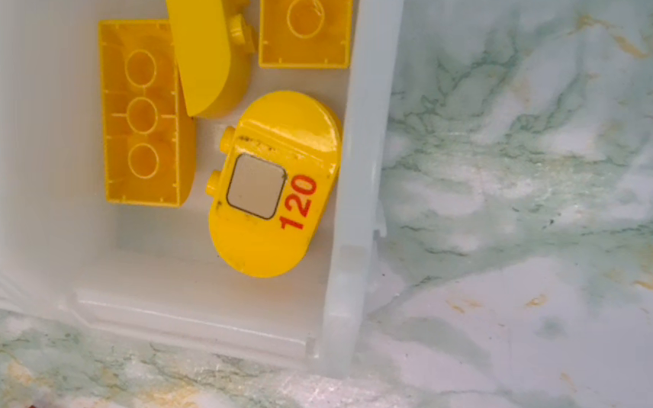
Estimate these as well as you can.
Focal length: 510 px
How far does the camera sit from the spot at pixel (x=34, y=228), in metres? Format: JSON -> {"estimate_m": 0.16}
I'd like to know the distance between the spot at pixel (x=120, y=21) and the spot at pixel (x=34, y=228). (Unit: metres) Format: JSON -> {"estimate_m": 0.08}
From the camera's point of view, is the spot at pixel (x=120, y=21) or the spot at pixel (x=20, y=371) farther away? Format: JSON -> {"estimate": "spot at pixel (x=20, y=371)"}
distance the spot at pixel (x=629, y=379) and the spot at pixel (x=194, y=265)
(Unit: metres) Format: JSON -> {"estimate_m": 0.18}
